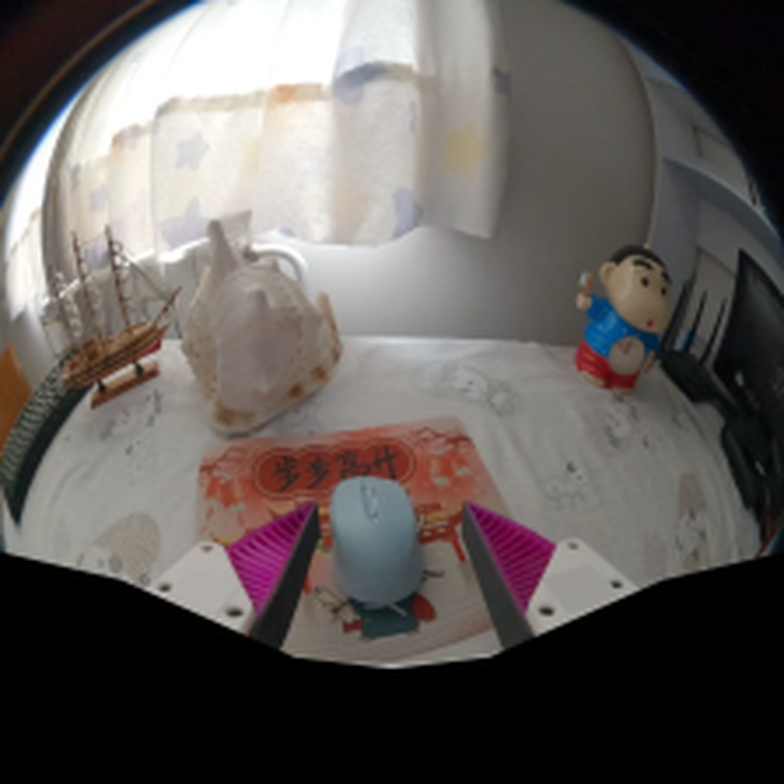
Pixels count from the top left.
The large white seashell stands 143 mm high.
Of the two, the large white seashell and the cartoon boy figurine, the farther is the cartoon boy figurine.
